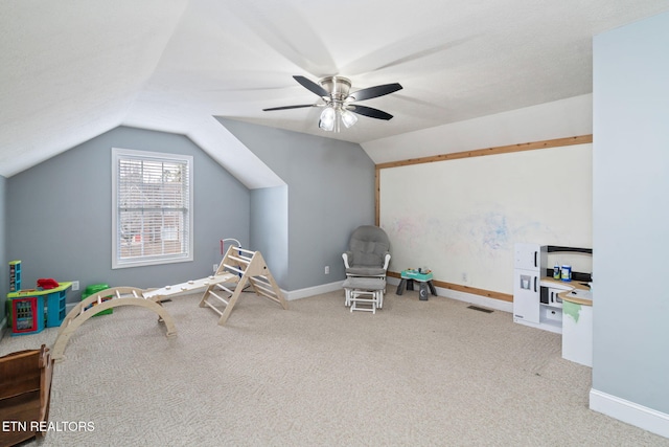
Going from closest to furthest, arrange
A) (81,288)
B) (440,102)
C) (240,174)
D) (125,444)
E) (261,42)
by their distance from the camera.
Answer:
1. (125,444)
2. (261,42)
3. (440,102)
4. (81,288)
5. (240,174)

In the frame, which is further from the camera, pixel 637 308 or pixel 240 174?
pixel 240 174

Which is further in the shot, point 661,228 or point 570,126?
point 570,126

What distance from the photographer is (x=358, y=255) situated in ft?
16.8

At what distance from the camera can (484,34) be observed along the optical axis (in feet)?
6.85

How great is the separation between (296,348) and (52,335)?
8.66 feet

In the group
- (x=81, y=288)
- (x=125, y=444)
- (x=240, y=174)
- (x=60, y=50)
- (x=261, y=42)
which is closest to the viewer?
(x=60, y=50)

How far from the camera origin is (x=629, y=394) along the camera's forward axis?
79.1 inches

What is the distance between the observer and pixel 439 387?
7.86ft

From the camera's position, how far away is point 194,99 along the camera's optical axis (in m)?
3.31

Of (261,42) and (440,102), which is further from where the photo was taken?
(440,102)

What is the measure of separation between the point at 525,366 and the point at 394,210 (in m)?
3.27

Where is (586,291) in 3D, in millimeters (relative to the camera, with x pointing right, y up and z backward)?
(2493, -671, -3098)

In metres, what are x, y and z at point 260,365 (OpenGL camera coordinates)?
(-0.64, -1.23, -2.72)

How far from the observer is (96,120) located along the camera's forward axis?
128 inches

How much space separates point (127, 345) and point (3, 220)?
210cm

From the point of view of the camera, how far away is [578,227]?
366 cm

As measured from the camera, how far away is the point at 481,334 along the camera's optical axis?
3.44m

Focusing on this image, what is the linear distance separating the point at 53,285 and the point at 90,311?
4.13 ft

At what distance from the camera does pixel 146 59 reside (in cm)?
226

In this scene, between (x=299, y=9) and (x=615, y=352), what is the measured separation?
9.61 feet

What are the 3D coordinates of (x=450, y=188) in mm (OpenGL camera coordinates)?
(1779, 531, -4832)

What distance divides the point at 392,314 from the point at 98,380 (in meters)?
3.05
